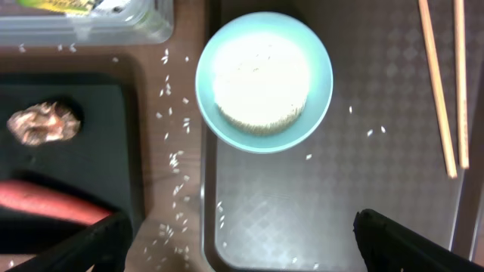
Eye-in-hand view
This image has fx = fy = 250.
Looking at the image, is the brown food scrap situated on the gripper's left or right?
left
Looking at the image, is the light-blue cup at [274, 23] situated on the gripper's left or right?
right
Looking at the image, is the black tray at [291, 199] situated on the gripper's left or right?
right
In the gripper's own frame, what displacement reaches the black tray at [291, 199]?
0.054 m right, 0.113 m down, 0.147 m forward
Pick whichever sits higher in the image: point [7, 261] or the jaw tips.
the jaw tips
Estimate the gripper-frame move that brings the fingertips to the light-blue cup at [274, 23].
0.027 m right, 0.067 m up, 0.162 m forward
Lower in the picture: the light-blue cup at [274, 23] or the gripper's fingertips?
the gripper's fingertips
